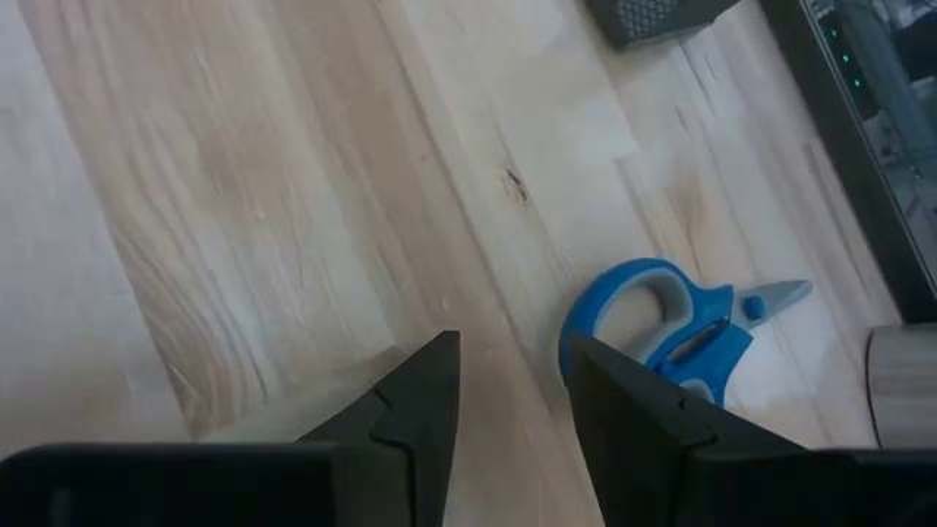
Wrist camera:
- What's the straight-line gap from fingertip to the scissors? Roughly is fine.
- The gap is 8 cm.
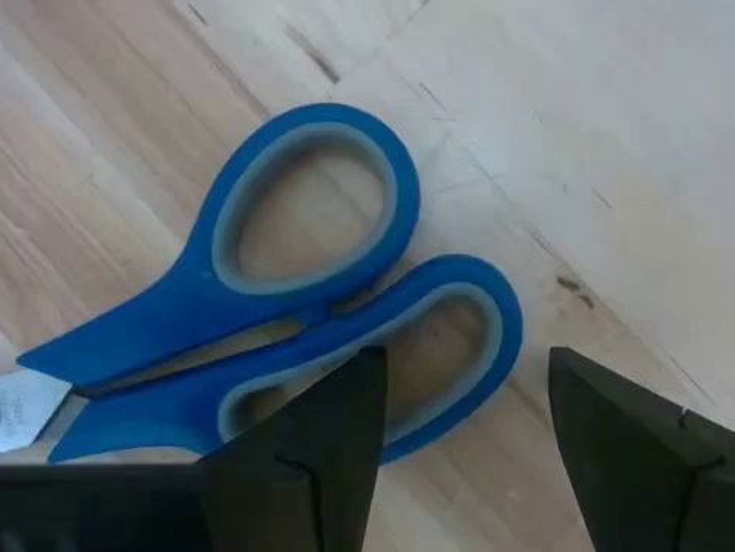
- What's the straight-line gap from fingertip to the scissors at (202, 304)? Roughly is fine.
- The gap is 6 cm.
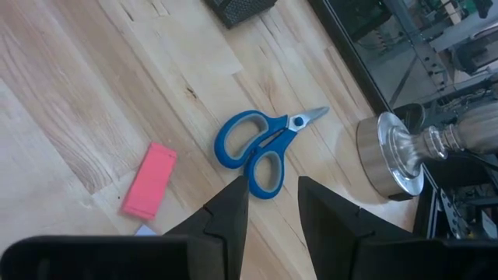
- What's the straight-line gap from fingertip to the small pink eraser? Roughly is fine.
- The gap is 9 cm.
